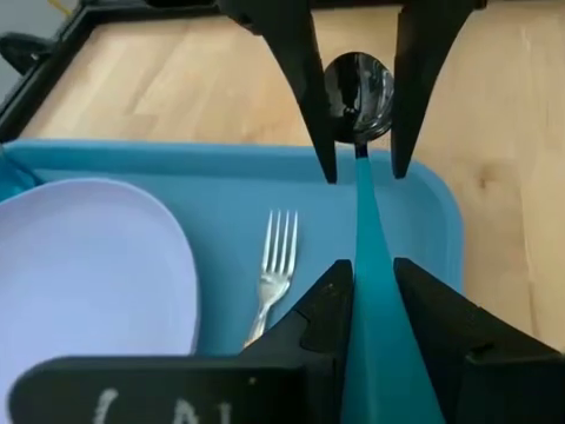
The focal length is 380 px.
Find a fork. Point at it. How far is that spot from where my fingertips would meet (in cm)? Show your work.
Where the fingertips would meet: pixel (372, 282), depth ≈ 11.0 cm
Fork: pixel (271, 265), depth ≈ 27.2 cm
Forward = object depth − fingertip depth = 27.2 − 11.0 = 16.2 cm
Right of the fingertips ≈ -5.7 cm
Down from the fingertips ≈ 1.7 cm
Distance = √(forward² + right² + down²) = √(16.2² + (-5.7)² + 1.7²) = 17.3 cm
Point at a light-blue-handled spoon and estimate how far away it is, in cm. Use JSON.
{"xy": [363, 224], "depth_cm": 11.4}
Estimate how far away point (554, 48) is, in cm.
33.1
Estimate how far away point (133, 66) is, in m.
0.427
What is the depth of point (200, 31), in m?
0.439
